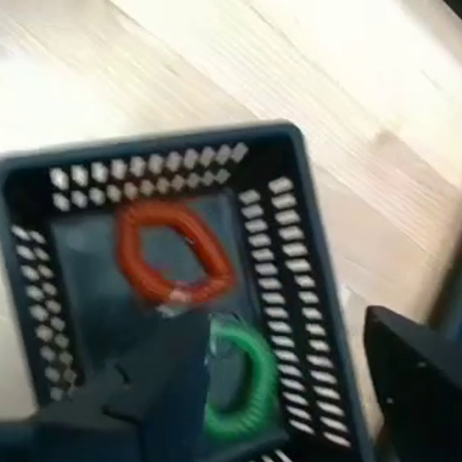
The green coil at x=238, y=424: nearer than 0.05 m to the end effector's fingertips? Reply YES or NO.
NO
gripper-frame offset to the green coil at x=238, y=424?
left: 0.016 m; down: 0.091 m; forward: 0.069 m
